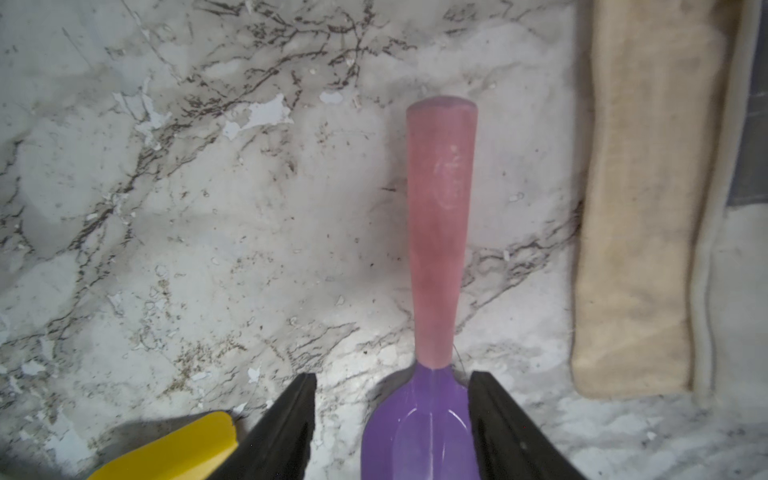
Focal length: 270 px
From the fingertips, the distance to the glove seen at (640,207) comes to 5.3 inches.
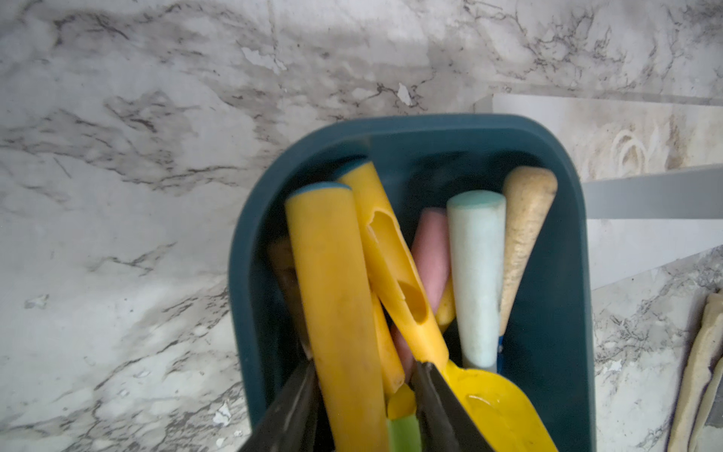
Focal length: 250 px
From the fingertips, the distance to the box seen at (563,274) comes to 4.8 inches.
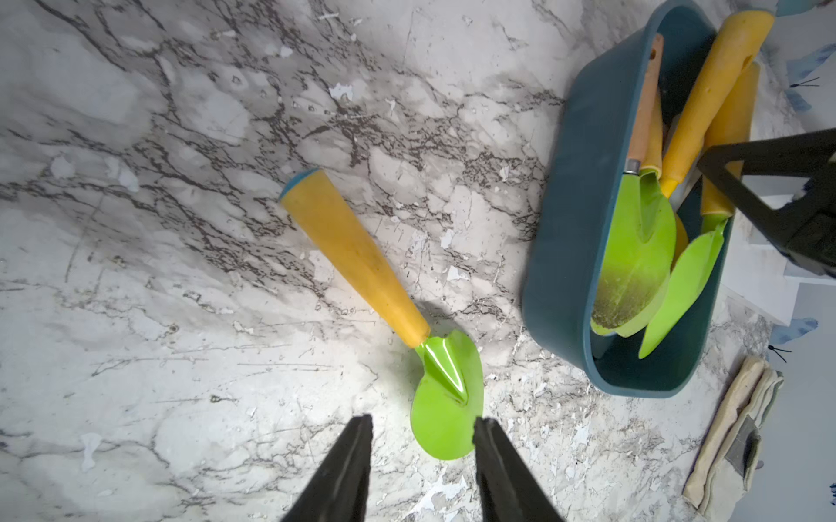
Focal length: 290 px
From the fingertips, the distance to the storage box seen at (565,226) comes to 6.4 inches.
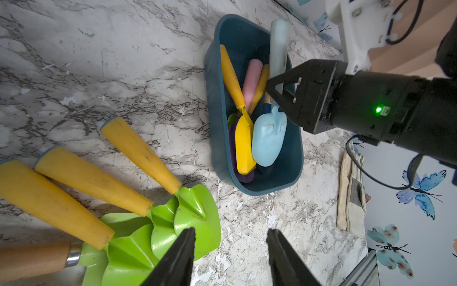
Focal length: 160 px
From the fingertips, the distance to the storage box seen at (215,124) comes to 6.2 inches.
